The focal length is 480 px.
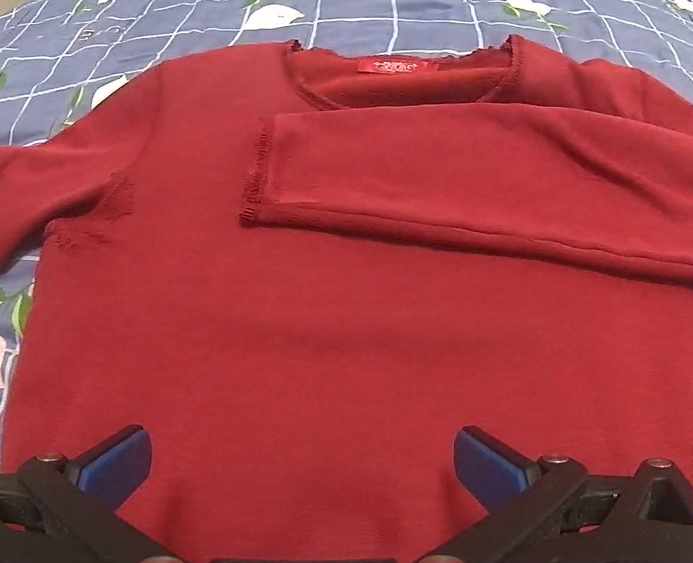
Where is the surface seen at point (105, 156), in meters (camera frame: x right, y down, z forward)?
(-0.169, -0.093, 0.302)

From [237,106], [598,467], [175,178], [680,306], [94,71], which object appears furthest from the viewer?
[94,71]

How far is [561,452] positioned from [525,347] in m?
0.048

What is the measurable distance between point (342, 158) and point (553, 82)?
15.3 centimetres

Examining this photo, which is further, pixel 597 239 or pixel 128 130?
pixel 128 130

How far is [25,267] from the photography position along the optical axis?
0.866 ft

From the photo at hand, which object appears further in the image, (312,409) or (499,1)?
(499,1)

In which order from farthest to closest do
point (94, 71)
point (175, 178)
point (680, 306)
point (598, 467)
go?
point (94, 71) > point (175, 178) > point (680, 306) > point (598, 467)

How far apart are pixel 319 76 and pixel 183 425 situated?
0.828 feet

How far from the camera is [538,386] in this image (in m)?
0.188

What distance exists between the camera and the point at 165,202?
26.8cm

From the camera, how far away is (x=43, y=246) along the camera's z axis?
260 millimetres

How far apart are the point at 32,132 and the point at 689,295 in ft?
1.678

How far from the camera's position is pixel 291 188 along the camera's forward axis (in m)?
0.258

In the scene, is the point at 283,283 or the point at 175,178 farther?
the point at 175,178

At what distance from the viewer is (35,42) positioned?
1.407ft

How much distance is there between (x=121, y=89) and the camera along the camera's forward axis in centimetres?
33.9

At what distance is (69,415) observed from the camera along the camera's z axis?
0.645 feet

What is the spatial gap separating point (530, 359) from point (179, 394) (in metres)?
0.155

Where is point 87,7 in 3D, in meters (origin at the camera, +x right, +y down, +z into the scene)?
(-0.316, -0.359, 0.470)

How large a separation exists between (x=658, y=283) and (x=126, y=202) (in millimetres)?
311

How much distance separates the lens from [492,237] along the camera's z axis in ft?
0.749

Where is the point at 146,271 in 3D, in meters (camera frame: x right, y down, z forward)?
(-0.105, -0.006, 0.238)
